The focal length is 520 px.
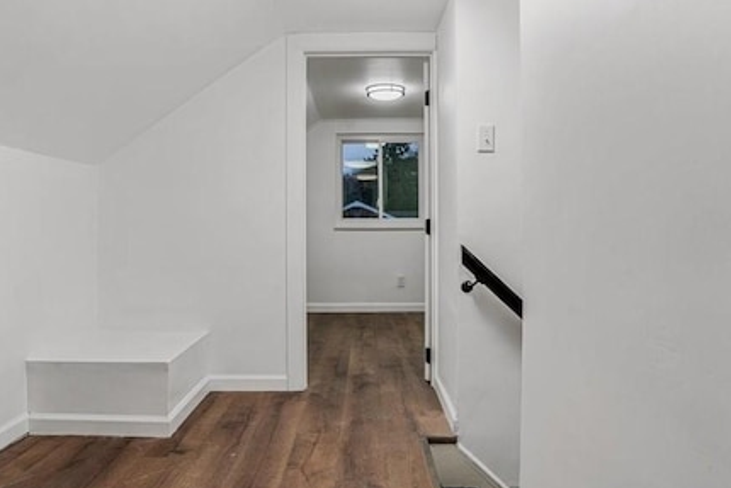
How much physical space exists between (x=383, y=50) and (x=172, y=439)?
7.34 feet

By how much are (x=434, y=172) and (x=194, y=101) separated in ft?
4.66

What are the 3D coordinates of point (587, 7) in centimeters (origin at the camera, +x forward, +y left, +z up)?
(100, -43, 46)

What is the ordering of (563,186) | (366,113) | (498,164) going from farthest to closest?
(366,113)
(498,164)
(563,186)

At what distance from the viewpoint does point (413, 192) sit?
5.89 metres

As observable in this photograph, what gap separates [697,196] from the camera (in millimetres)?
687

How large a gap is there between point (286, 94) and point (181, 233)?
99 cm

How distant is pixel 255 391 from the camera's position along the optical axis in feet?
9.69

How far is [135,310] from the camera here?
295cm

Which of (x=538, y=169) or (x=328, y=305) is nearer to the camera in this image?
(x=538, y=169)

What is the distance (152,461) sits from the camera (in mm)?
2118

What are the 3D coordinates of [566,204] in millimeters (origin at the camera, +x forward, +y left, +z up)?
(1122, -435, 86)

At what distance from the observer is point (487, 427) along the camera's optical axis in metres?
2.35

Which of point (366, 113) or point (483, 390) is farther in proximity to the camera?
point (366, 113)

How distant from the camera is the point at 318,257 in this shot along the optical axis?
19.0ft

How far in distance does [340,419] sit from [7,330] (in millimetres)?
1522

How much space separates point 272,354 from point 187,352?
20.0 inches

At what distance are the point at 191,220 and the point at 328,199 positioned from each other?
291cm

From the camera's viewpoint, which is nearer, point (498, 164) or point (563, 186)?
point (563, 186)

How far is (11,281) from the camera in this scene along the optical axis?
7.37 ft

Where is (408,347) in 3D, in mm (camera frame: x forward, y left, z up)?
(4100, -338, -802)

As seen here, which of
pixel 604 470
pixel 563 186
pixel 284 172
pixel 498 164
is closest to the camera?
pixel 604 470

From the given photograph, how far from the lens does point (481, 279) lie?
7.19 ft
